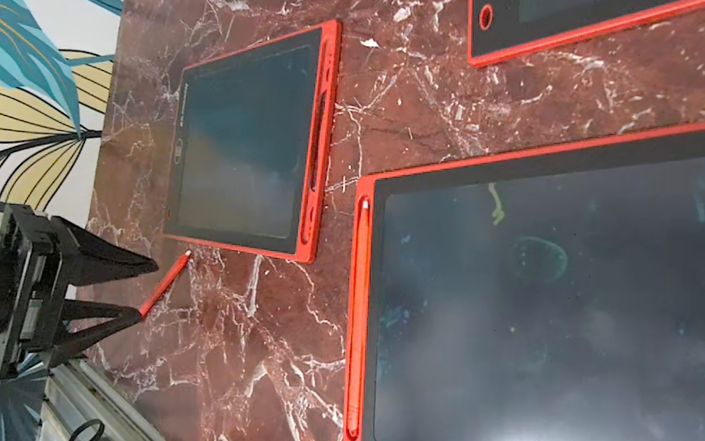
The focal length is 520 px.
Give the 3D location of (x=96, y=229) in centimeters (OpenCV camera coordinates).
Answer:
(-28.5, 1.0, 64.9)

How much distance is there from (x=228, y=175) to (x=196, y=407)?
16.7 cm

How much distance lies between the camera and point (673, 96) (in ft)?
0.585

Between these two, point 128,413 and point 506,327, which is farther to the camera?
point 128,413

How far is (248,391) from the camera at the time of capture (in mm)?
371

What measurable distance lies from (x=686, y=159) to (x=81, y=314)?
42.3cm

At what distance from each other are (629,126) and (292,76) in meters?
0.236

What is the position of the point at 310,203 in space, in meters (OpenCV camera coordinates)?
(-0.024, -0.010, 0.335)

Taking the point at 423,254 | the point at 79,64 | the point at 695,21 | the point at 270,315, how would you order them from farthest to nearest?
the point at 79,64
the point at 270,315
the point at 423,254
the point at 695,21

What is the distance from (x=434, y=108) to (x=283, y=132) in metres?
0.131

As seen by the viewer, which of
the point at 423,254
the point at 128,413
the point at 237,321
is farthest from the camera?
the point at 128,413

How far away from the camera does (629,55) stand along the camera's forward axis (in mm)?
192

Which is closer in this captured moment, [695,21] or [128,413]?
[695,21]

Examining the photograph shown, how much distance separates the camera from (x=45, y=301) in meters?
0.388

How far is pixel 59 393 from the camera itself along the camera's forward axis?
67.3cm

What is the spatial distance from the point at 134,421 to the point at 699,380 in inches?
18.92

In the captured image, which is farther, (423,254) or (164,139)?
(164,139)

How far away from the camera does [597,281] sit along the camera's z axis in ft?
0.620

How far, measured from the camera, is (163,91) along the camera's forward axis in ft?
1.788

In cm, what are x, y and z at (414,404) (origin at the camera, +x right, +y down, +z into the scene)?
(3.1, 8.4, 25.2)

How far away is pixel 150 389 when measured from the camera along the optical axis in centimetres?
49.1

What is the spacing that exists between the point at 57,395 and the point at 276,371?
1.498ft

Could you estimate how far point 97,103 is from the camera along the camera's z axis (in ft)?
2.365
